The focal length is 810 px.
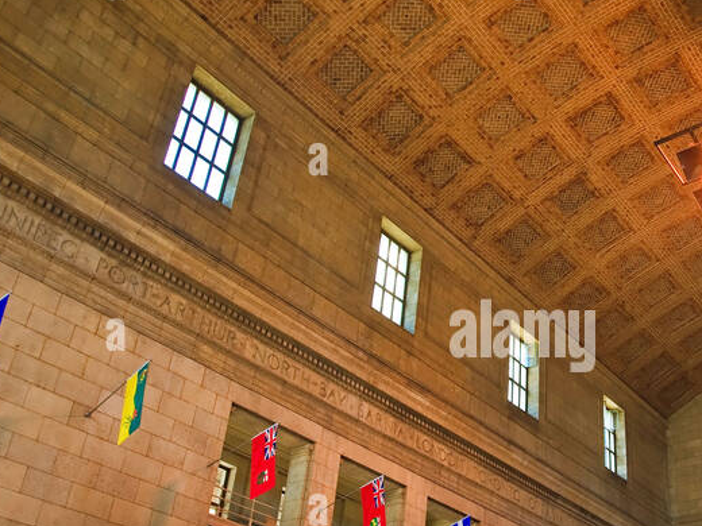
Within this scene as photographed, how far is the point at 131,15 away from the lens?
16.1 m

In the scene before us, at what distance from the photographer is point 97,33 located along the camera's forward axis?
1539 centimetres

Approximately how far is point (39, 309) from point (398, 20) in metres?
9.20

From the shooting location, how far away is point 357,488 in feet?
56.8

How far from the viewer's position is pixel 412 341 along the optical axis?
1824cm

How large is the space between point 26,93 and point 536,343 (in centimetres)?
1374

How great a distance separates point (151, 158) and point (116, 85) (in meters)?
1.29

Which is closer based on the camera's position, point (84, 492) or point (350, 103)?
point (84, 492)

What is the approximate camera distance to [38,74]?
46.4 ft

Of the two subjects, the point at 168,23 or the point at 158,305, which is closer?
the point at 158,305

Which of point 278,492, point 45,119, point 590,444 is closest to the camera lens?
point 45,119

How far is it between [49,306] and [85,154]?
268cm

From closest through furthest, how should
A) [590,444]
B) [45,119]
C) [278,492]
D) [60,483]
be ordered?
[60,483] < [45,119] < [278,492] < [590,444]

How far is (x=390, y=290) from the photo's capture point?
1883cm

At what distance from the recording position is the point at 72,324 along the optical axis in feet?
41.9

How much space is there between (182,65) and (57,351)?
6444 mm

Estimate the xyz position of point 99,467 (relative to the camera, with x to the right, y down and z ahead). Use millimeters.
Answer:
(-3412, 2930, 12015)

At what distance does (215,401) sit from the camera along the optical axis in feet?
45.8

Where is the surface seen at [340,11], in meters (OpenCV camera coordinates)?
(0.00, -4.82, 17.44)

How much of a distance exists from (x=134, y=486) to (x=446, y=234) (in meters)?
10.7

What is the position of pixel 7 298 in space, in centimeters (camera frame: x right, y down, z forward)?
(-409, 55, 1120)

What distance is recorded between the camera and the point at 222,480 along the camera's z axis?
17001mm

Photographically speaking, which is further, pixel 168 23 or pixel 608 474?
pixel 608 474
